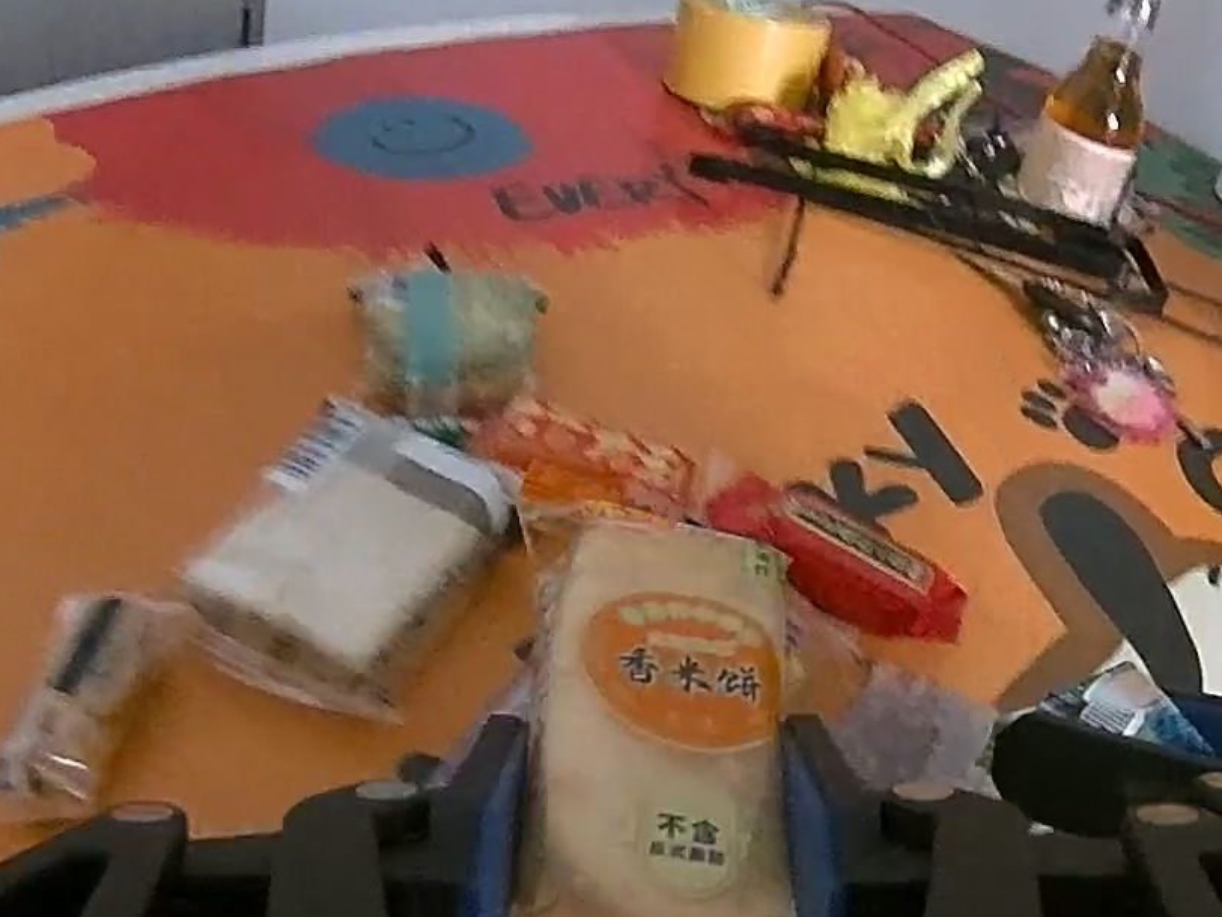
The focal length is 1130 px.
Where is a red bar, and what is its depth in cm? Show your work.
Pixel: (843, 559)
Edge pixels: (721, 488), (957, 636)
Apparent size = √((957 - 721)² + (636 - 488)²) = 279 px
Real size ≈ 7.3 cm
Distance = focal length · real size / apparent size = 1130 · 7.3 / 279 = 29.6 cm
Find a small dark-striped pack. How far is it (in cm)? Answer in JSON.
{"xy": [66, 696], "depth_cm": 19.5}
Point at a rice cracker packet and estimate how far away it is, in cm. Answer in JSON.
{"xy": [662, 690], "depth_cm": 14.5}
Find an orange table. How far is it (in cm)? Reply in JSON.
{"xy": [97, 432], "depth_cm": 28.5}
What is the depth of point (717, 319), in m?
0.39
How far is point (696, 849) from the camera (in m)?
0.13
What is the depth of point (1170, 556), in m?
0.34
